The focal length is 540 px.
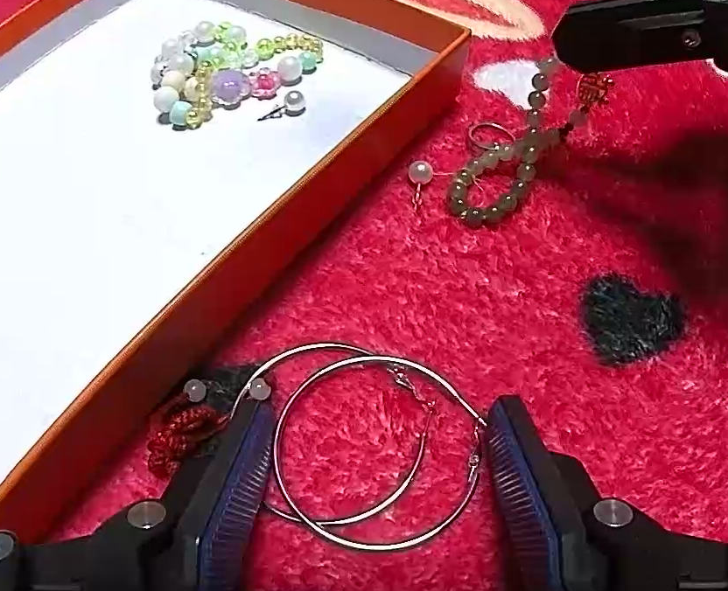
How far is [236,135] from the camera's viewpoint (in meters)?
0.18

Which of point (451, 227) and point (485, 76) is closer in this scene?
point (451, 227)

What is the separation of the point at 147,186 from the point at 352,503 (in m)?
0.12

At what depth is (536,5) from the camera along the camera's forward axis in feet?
0.74

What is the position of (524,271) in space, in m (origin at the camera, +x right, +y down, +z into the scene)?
(0.047, -0.007, 0.153)

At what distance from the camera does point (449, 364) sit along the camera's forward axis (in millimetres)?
139

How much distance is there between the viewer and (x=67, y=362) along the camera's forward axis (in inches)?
5.41

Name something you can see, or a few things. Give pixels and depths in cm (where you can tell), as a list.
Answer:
- grey-green bead bracelet (503, 168)
- red cord charm (183, 431)
- pearl earring (422, 172): 16.8 cm
- pearl stud (292, 104): 18.1 cm
- orange box (240, 265): 12.7 cm

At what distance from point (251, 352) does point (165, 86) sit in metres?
0.11

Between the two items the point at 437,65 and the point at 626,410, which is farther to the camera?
the point at 437,65

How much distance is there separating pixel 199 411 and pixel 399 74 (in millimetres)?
143

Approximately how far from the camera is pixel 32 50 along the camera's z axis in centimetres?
20.6

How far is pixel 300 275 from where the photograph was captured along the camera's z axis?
0.15m

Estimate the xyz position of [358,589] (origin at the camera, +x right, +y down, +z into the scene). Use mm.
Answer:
(-2, 66, 108)

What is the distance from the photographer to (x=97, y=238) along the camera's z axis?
0.519 ft

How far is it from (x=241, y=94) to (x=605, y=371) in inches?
6.11

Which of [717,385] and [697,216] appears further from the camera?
[697,216]

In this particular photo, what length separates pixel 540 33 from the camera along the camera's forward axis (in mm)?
214
